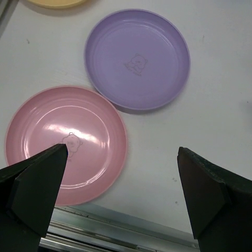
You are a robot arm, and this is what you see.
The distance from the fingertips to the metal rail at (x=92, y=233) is 27.0 cm.
